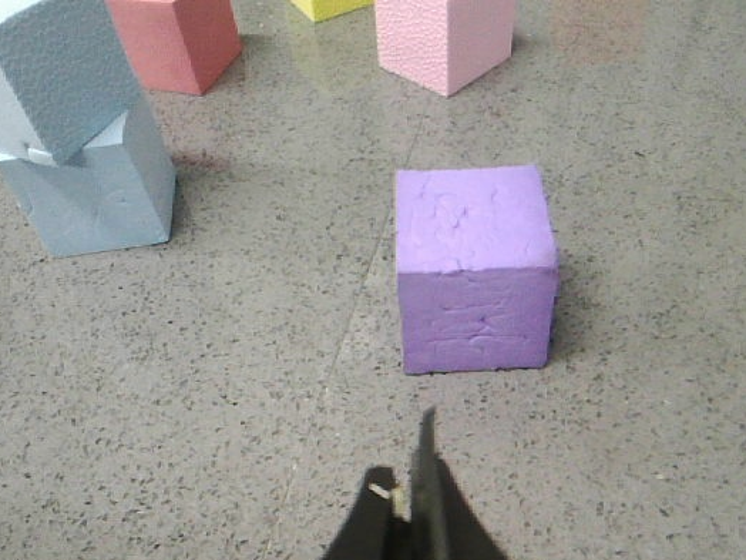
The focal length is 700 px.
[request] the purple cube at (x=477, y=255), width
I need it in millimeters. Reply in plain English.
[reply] The real-world width of the purple cube at (x=477, y=255) is close to 56 millimeters.
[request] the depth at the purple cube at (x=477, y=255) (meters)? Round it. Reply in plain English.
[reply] The camera is separated from the purple cube at (x=477, y=255) by 0.25 meters.
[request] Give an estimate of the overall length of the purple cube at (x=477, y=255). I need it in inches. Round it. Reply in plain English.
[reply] The maximum extent of the purple cube at (x=477, y=255) is roughly 3 inches.
